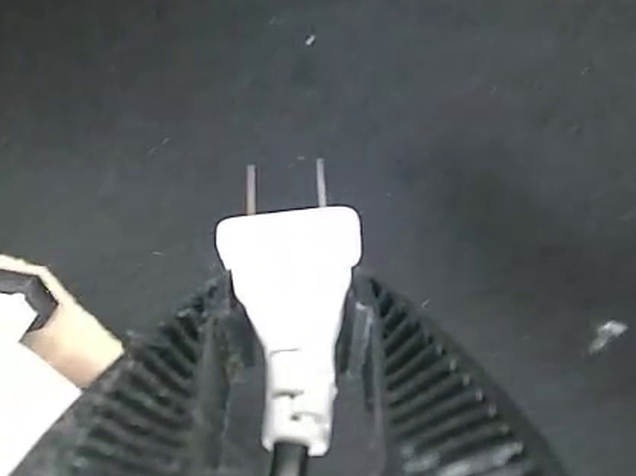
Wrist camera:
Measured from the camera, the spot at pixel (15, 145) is 20 cm away.
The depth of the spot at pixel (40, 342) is 24 cm.
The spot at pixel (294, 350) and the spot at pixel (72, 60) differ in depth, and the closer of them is the spot at pixel (294, 350).
